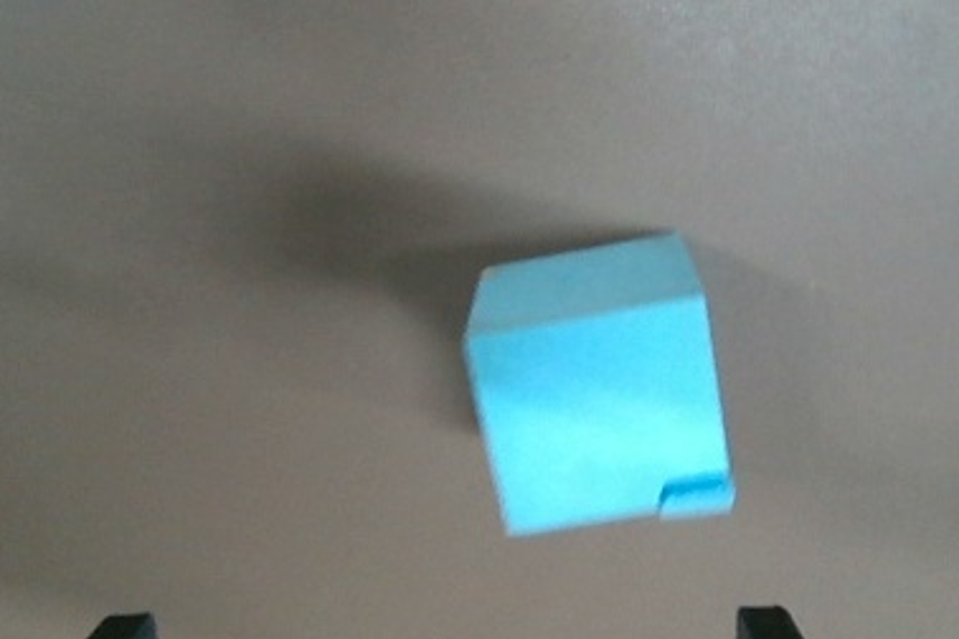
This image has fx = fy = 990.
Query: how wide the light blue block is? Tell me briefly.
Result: Close to 63 millimetres.
